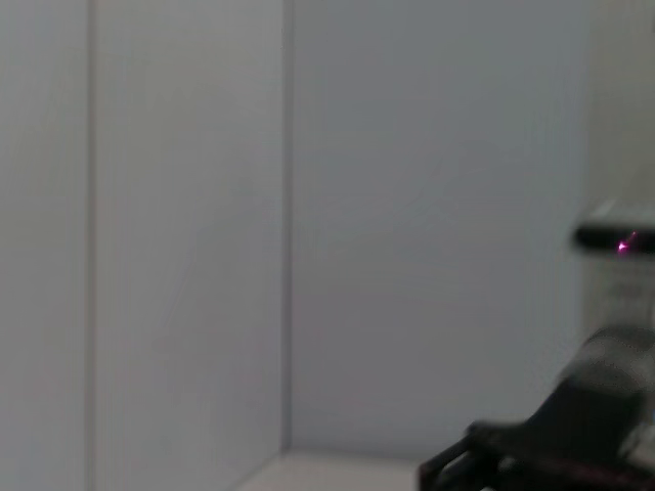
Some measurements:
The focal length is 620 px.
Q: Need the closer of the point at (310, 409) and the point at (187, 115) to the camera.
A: the point at (187, 115)
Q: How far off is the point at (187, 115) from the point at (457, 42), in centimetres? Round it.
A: 36 cm
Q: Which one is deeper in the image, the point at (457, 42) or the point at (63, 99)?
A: the point at (457, 42)
